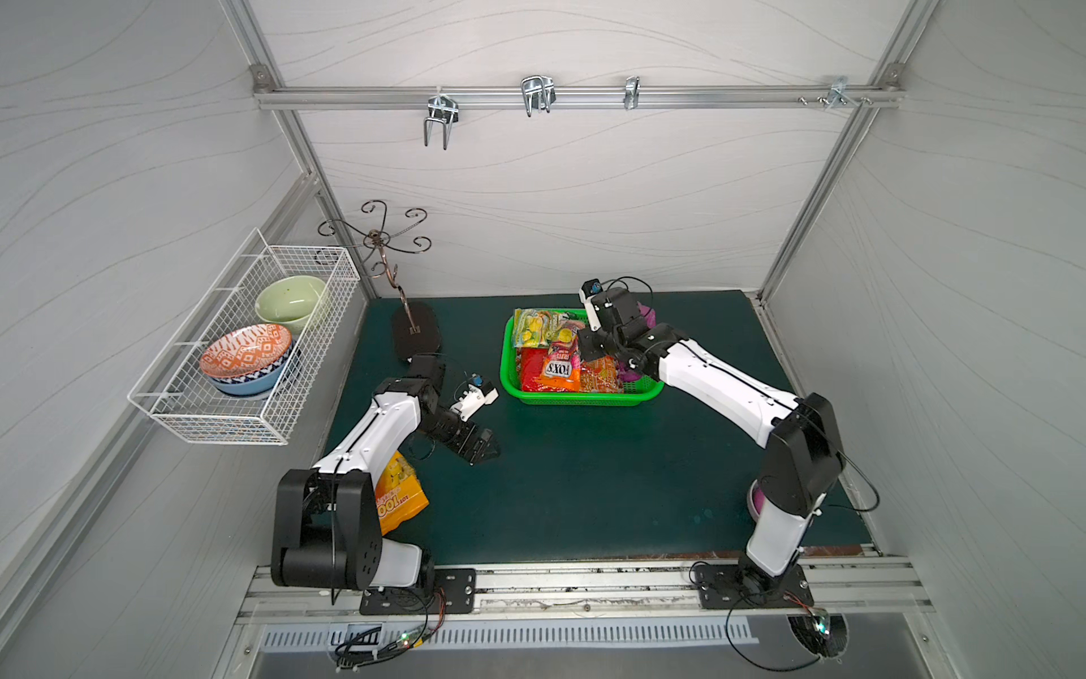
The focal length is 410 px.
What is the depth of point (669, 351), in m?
0.605
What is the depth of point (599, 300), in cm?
67.7
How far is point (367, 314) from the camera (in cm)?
120.9
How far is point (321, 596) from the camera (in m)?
0.756
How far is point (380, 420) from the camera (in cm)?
54.8
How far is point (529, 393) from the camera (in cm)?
91.9
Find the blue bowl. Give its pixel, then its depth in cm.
(262, 380), 58.2 cm
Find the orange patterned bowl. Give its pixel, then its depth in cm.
(242, 351), 64.8 cm
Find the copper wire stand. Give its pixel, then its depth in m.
(375, 240), 0.904 m
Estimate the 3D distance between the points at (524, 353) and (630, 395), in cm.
27.5
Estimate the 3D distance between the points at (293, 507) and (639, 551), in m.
0.617
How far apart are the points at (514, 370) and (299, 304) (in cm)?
46.6
